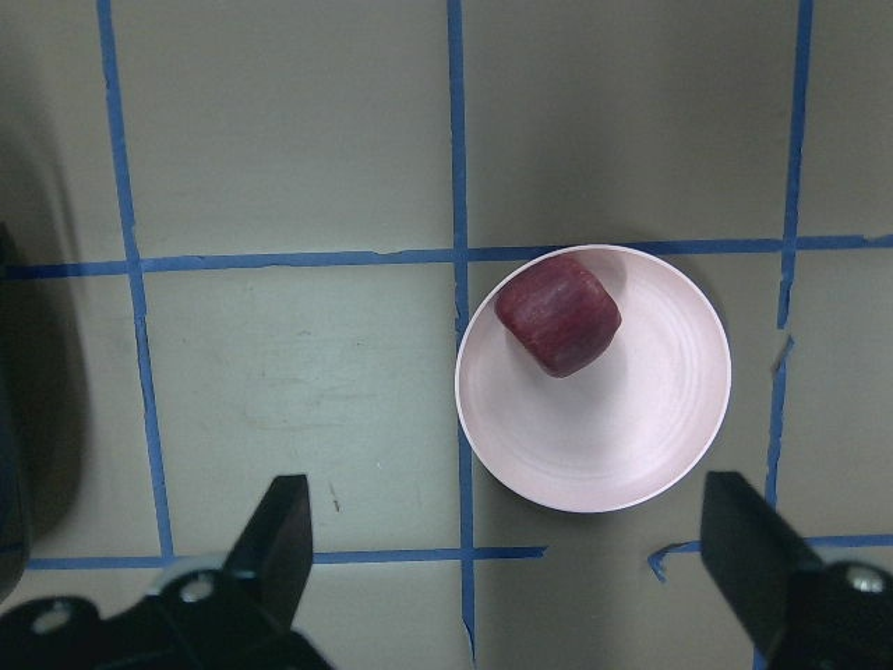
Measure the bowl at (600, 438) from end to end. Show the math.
Physical size ≈ 19.7 cm
Endpoints: (455, 378), (730, 378)
Size in pixels = 730 − 455 = 275 px
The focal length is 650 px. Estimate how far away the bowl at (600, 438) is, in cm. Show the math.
Depth = focal length × physical size ÷ size in pixels = 650 × 19.7 ÷ 275 = 46.6 cm
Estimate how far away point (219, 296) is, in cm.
47.9
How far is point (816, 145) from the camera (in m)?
0.461
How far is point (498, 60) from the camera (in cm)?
44.9
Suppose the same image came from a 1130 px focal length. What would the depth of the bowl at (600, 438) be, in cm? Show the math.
Depth = focal length × physical size ÷ size in pixels = 1130 × 19.7 ÷ 275 = 80.9 cm
